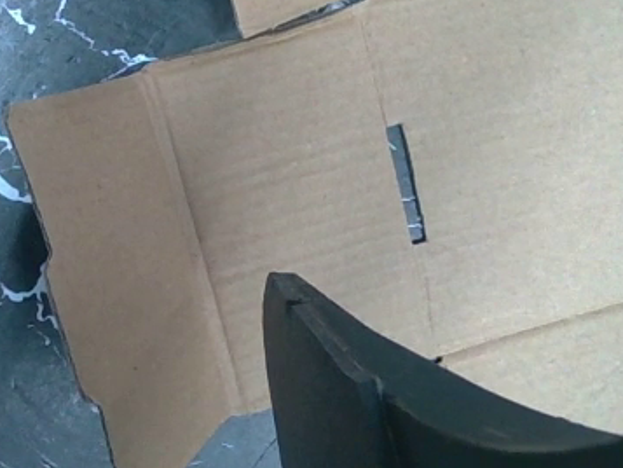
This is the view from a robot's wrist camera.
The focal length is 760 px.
Tell me the distance from the camera to the point at x=508, y=241. Report lengths in cm. No need to be exact. Digits only.
20
I want to know how far the point at x=351, y=271 is from the camera. Report lengths in cm. No need to be exact. Digits only.
19
Which is farther out, the point at x=314, y=344 or the point at x=79, y=357?
point at x=79, y=357
Tell me how far it is between the point at x=79, y=357 and the point at x=351, y=271. Report lengths in cm. No need to be exact. Digits only.
8
Work out how far the point at x=513, y=53 is from the camera's viewpoint. Report lengths in cm. No need to be exact. Digits only.
19
Measured from the camera, is the point at x=130, y=67 farther than the point at x=276, y=309?
yep
